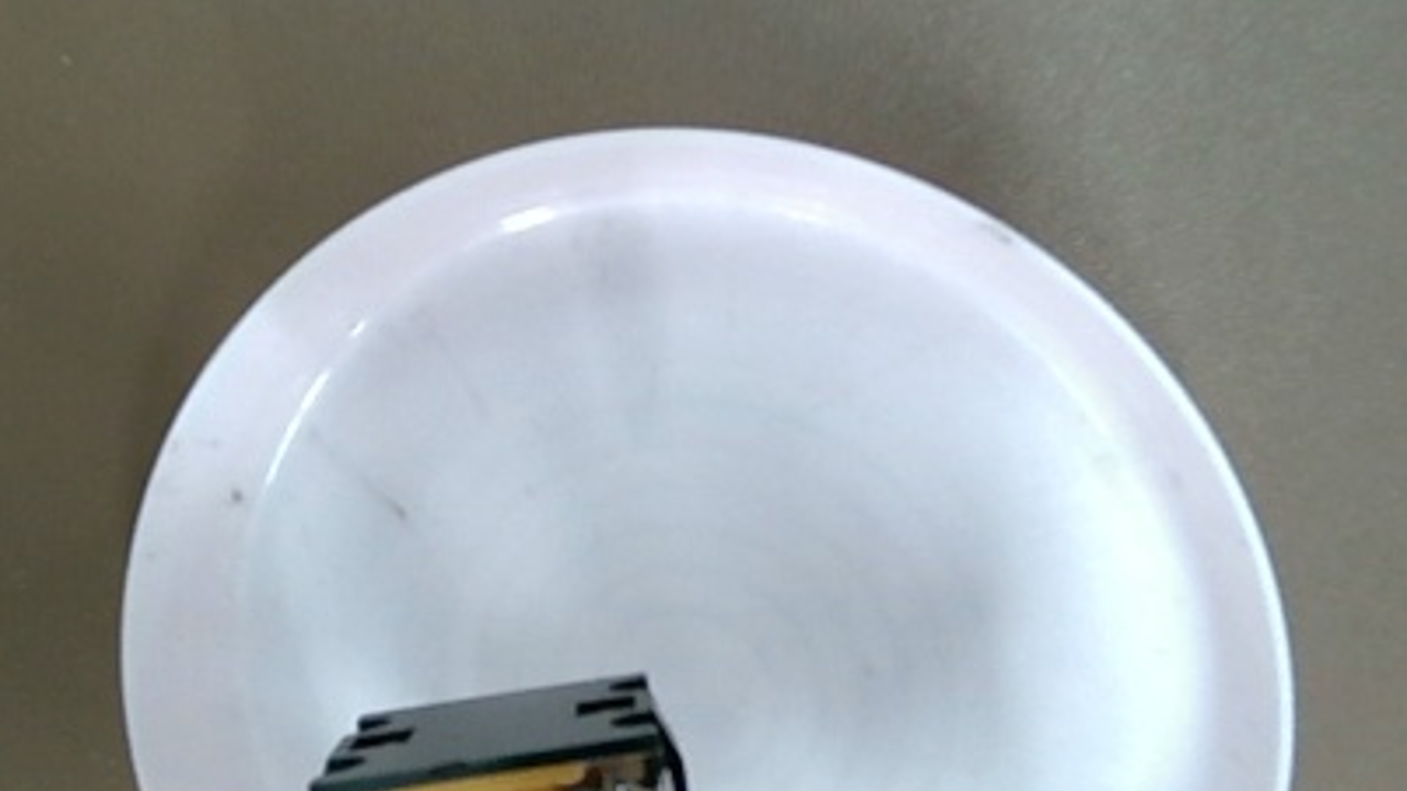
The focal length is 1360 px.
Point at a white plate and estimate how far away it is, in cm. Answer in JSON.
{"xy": [729, 414], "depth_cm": 21.4}
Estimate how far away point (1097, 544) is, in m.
0.208
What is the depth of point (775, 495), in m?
0.216
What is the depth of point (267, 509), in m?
0.227
